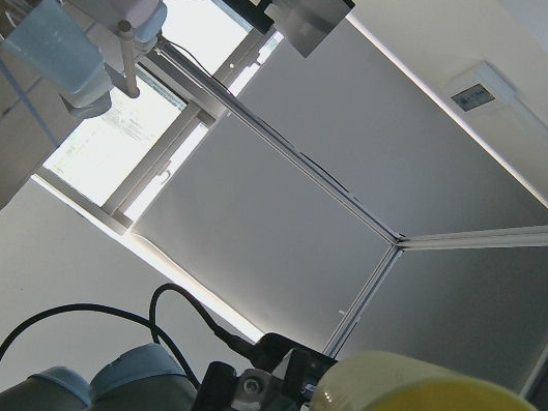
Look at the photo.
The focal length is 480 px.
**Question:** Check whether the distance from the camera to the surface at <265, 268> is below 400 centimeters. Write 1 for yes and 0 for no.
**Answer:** 1

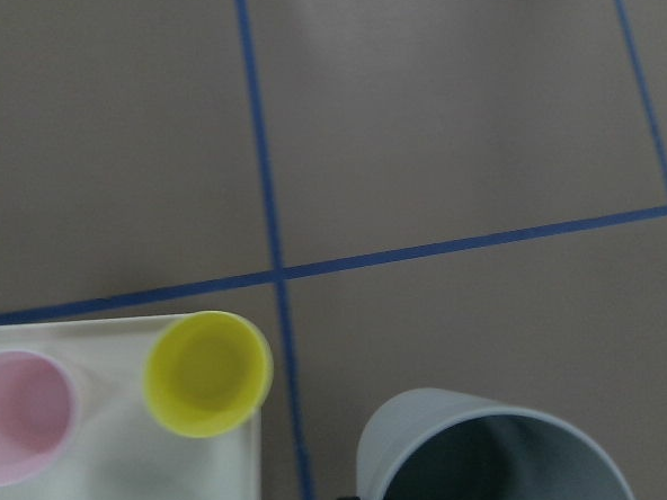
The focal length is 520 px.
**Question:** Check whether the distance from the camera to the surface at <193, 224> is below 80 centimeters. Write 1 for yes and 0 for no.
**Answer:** 1

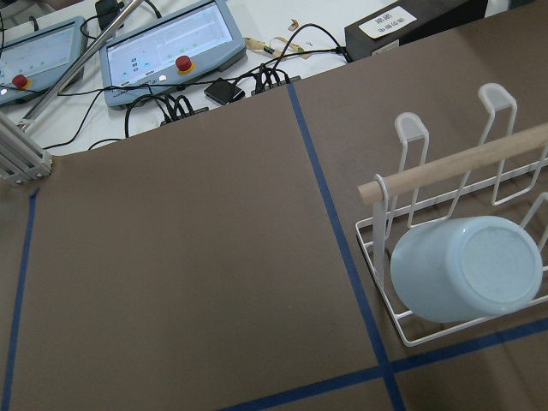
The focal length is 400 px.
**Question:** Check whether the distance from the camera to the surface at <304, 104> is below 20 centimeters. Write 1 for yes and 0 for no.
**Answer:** 0

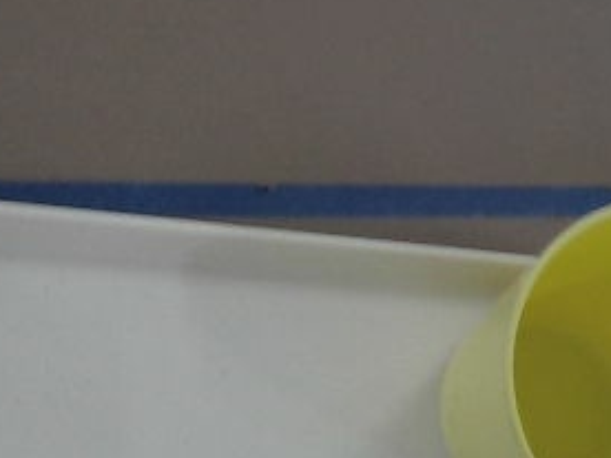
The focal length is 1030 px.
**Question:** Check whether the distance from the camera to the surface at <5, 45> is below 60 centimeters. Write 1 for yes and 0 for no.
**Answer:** 1

